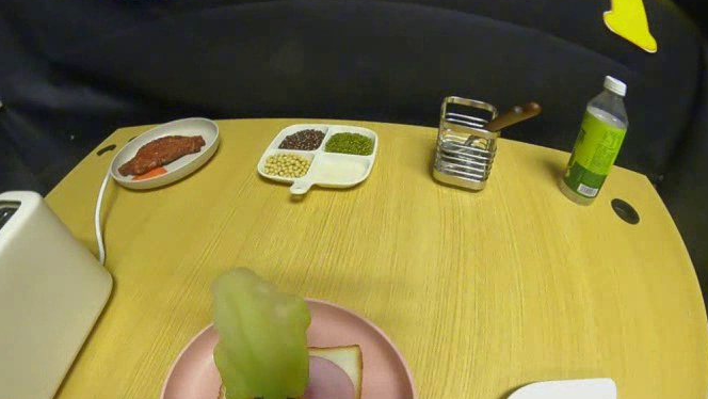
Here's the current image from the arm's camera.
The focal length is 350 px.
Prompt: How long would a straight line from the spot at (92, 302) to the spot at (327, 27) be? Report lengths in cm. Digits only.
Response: 59.2

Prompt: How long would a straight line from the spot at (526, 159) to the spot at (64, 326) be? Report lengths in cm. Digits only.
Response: 68.2

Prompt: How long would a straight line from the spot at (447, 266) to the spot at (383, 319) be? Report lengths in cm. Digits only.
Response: 10.0

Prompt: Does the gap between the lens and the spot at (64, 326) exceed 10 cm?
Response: Yes.

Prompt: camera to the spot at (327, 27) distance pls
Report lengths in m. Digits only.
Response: 0.547

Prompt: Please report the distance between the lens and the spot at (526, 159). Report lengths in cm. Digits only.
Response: 53.6

